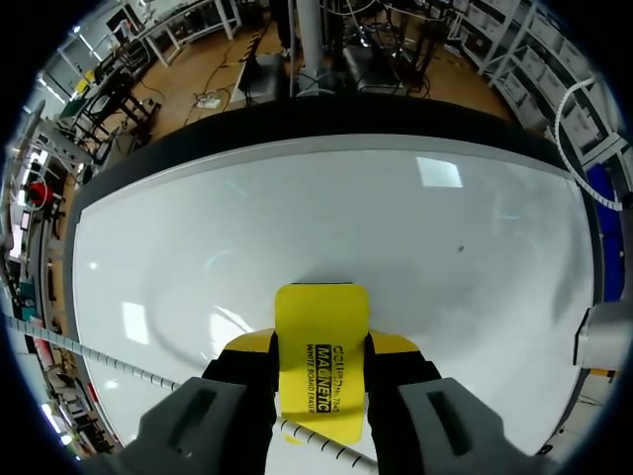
farther from camera (pixel (299, 277) vs pixel (313, 313)) - Pixel (299, 277).
pixel (311, 177) distance to camera - 5.7 inches.
pixel (466, 283) depth - 4.9 inches.
pixel (369, 178) to pixel (490, 164) straight line - 5.2 inches.
depth to pixel (188, 139) - 6.5 inches.
estimated depth of pixel (490, 164) - 5.6 inches.
real distance pixel (188, 139) to pixel (313, 313) - 8.2 inches.
